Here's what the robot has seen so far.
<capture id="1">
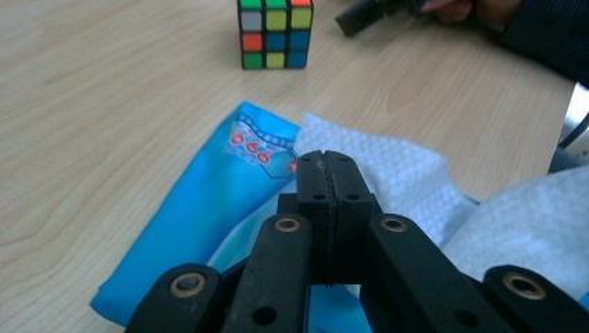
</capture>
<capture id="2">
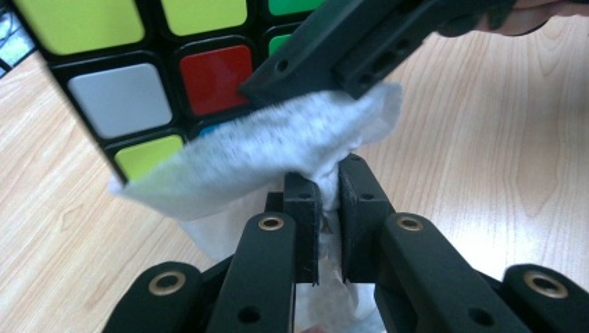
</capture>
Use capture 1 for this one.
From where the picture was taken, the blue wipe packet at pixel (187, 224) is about 11.5 centimetres away.
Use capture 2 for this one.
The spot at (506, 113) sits 22.1 centimetres from the camera.
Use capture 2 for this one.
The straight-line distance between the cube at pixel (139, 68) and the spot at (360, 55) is 4.3 centimetres.
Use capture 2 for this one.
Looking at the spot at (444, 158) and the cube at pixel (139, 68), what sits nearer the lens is the cube at pixel (139, 68).
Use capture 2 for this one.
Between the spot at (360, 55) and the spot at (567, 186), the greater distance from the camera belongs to the spot at (567, 186).
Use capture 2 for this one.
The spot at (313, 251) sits 8.0 centimetres from the camera.
